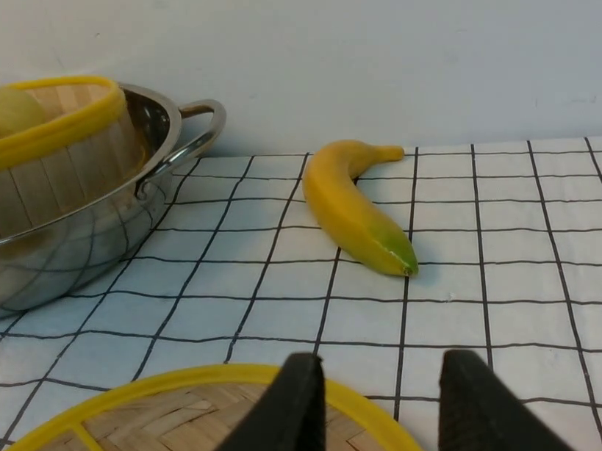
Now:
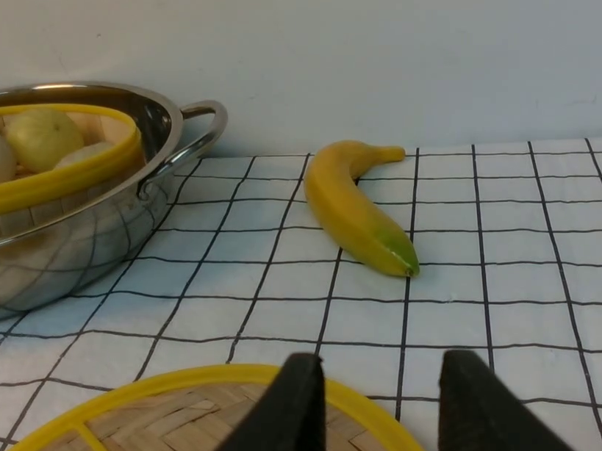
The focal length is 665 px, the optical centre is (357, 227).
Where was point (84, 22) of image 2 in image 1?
[82, 21]
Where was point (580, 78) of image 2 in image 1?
[579, 77]
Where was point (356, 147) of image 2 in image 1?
[355, 146]
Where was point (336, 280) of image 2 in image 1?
[334, 279]
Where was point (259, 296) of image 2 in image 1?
[258, 295]
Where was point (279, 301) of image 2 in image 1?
[277, 301]
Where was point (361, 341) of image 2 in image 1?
[359, 341]
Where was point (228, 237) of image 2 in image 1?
[226, 237]
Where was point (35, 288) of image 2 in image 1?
[33, 288]
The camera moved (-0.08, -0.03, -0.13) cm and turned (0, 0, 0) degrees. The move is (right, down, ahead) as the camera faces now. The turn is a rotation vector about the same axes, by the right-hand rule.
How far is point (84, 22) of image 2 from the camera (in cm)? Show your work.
Same point in image 1: (82, 21)
Lens distortion: small
Without the rotation = (82, 21) rotated by (0, 0, 0) degrees = (82, 21)
Shift in x = 82 - 84 = -2 px, too small to triangulate
Estimated depth ~ 54.6 cm
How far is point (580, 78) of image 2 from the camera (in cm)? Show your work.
Same point in image 1: (579, 77)
Lens distortion: small
Without the rotation = (579, 77) rotated by (0, 0, 0) degrees = (579, 77)
Shift in x = 579 - 580 = -1 px, too small to triangulate
Estimated depth ~ 55.2 cm
